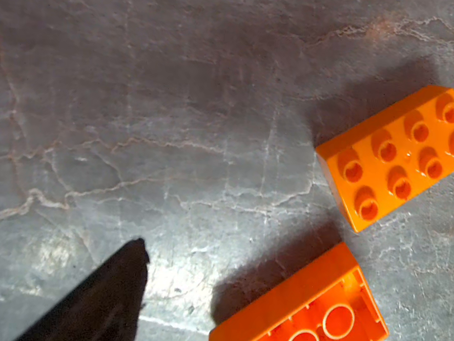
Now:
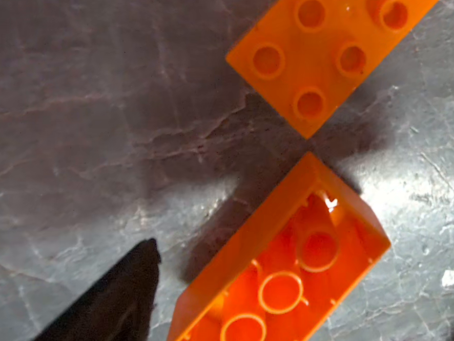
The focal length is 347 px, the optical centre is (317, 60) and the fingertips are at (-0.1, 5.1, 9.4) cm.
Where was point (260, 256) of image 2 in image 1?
[295, 313]
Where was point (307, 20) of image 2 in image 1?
[384, 155]
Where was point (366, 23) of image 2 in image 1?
[416, 169]
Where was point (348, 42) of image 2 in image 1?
[403, 178]
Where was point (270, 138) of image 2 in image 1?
[317, 222]
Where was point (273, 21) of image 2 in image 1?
[363, 147]
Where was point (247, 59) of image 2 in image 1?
[341, 167]
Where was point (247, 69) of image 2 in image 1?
[340, 173]
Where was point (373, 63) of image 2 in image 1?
[411, 195]
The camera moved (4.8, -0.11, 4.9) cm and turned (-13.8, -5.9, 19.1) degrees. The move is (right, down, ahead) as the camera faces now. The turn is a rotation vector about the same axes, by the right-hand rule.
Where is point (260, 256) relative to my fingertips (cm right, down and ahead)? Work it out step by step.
In image 1: (295, 313)
Lens distortion: small
With the camera's turn undone = (295, 313) rotated by (13.8, 5.9, -19.1) degrees = (392, 194)
Shift in x = 392 - 260 = 132 px
Pixels from centre = 392 - 317 = 75 px
Depth = (focal length × move right - pixels from centre × move ahead) / shift = (347 × 4.8 - 75 × 4.9) / 132 = (1665.6 - 367.5) / 132 = 1298.1 / 132 = 9.8 cm
Right of the camera ≈ -1.6 cm
Down from the camera ≈ 5.2 cm
From the fingertips = (right, down, depth) - fingertips = (-1.6, 5.2, 9.8) - (-0.1, 5.1, 9.4) = (-1.5, 0.1, 0.4) cm
Is that point where the fingertips would close? yes
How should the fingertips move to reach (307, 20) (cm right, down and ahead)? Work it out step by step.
In image 1: (384, 155)
Lens distortion: small
With the camera's turn undone = (384, 155) rotated by (13.8, 5.9, -19.1) degrees = (433, 39)
Shift in x = 433 - 307 = 126 px
Pixels from centre = 433 - 317 = 116 px
Depth = (focal length × move right - pixels from centre × move ahead) / shift = (347 × 4.8 - 116 × 4.9) / 126 = (1665.6 - 568.4) / 126 = 1097.2 / 126 = 8.7 cm
Right of the camera = (x - centre x) × depth / focal length = (307 - 317) × 8.7 / 347 = -0.3 cm
Down from the camera = (y - centre y) × depth / focal length = (20 - 60) × 8.7 / 347 = -1.0 cm
From the fingertips = (right, down, depth) - fingertips = (-0.3, -1.0, 8.7) - (-0.1, 5.1, 9.4) = (-0.2, -6.1, -0.7) cm
Is that point where the fingertips would close? no
